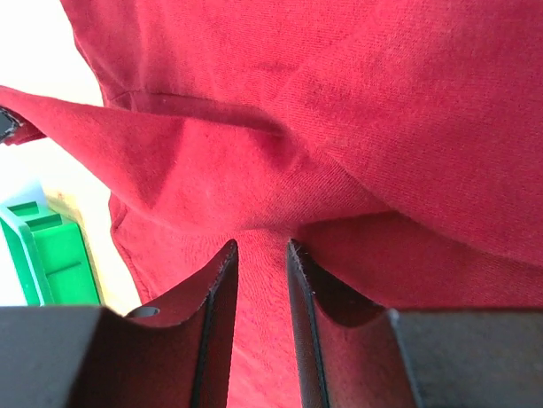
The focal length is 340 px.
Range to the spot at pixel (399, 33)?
about 91 mm
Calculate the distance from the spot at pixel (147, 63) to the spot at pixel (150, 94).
about 17 mm
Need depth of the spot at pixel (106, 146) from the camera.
about 153 mm
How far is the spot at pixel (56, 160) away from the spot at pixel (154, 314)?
about 435 mm
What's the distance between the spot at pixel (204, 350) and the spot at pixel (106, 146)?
about 119 mm
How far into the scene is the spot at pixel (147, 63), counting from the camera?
about 198 mm
